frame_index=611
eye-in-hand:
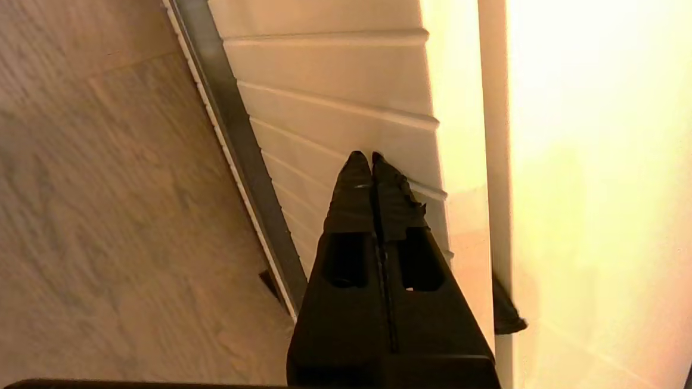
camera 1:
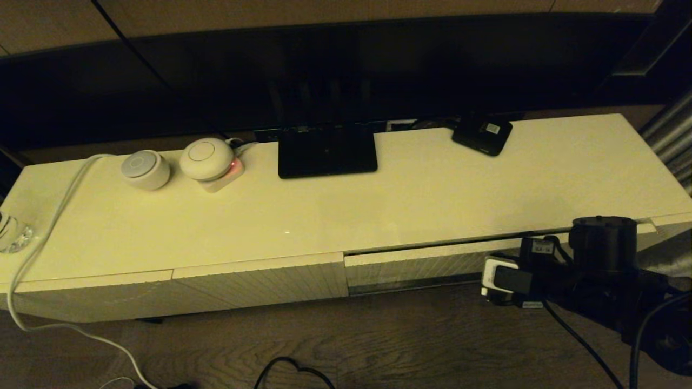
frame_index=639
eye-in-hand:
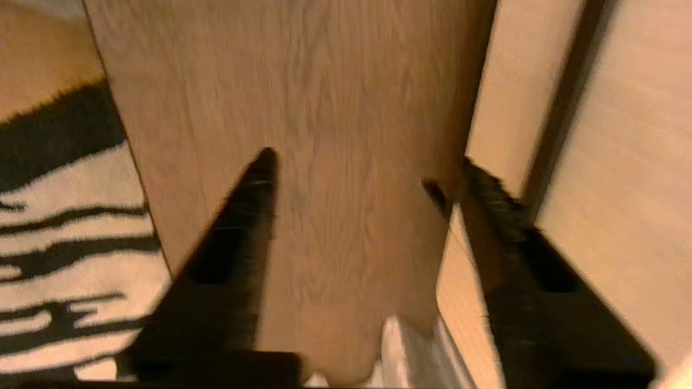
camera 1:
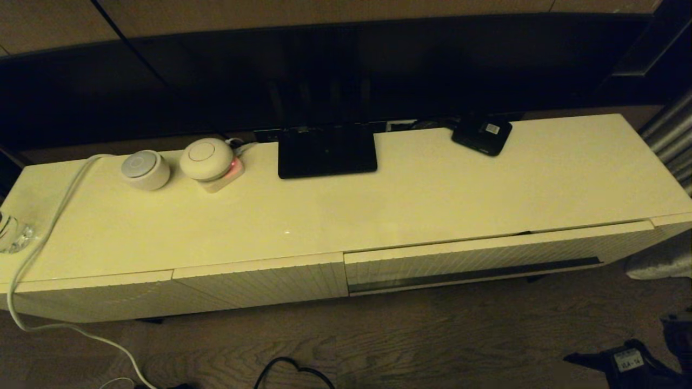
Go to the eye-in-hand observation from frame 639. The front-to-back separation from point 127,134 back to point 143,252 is 10 centimeters.
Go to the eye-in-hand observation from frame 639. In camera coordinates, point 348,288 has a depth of 75 centimeters.
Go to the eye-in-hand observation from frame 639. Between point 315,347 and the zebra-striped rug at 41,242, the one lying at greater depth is point 315,347.
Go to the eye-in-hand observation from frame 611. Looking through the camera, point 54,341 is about 44 centimeters away.
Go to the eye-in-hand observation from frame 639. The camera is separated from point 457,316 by 59 centimeters.
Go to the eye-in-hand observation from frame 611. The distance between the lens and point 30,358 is 43 centimeters.
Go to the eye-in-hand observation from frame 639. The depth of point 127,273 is 61 centimeters.
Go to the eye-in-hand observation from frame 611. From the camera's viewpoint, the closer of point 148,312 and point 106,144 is point 106,144.
